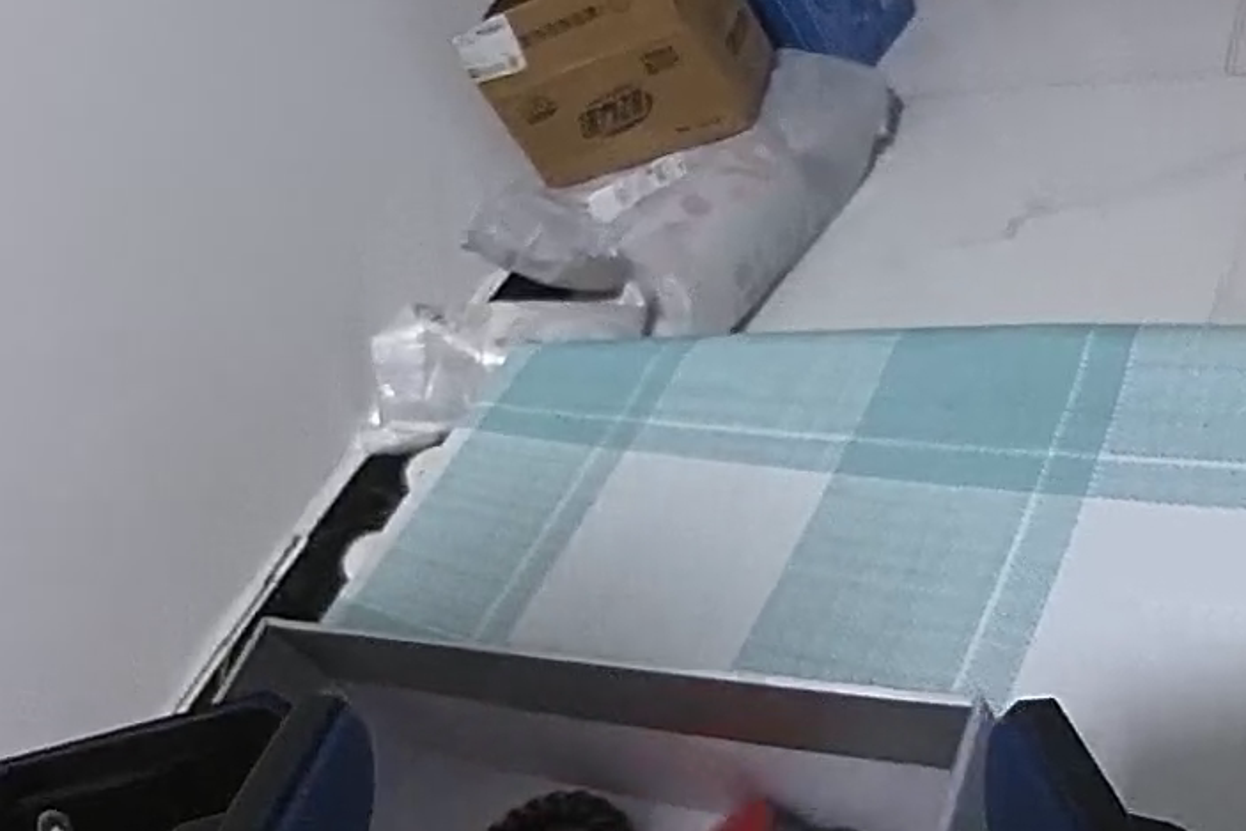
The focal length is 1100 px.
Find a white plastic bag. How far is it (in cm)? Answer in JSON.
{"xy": [716, 224], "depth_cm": 105.0}
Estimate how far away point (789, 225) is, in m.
1.093
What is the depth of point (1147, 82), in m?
1.048
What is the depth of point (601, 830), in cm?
23.0
